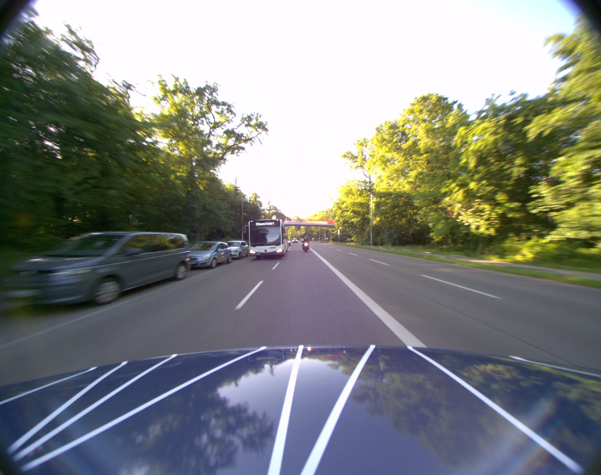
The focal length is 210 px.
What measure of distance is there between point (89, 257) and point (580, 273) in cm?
1734

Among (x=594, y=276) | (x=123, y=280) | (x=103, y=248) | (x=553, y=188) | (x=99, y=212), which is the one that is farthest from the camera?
(x=99, y=212)

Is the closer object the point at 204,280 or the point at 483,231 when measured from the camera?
the point at 204,280

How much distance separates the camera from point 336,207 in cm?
4517

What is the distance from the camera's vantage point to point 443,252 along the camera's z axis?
19025 mm

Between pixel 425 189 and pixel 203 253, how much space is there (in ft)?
63.0

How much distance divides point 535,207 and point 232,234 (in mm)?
31635

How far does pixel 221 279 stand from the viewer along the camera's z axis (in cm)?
898

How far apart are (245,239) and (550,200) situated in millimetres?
39805

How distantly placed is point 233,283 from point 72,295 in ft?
14.2

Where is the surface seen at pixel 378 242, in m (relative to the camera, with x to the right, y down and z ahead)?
(12.50, 0.36, 34.10)

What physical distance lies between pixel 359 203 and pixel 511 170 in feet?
97.1

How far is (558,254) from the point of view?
34.3 ft

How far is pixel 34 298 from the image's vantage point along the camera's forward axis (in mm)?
4360

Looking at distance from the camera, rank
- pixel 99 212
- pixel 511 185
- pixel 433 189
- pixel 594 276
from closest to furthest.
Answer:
1. pixel 594 276
2. pixel 99 212
3. pixel 511 185
4. pixel 433 189

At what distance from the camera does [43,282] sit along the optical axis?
4.42 m

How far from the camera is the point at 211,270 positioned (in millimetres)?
11298

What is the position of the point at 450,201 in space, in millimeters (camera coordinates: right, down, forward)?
(10982, -2840, 15604)

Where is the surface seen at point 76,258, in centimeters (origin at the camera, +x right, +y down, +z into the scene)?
(-575, 48, 539)

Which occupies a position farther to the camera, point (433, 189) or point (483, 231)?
point (433, 189)

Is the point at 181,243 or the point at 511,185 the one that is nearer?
the point at 181,243

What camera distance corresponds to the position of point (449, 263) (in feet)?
36.2

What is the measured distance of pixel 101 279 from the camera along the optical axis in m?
5.12
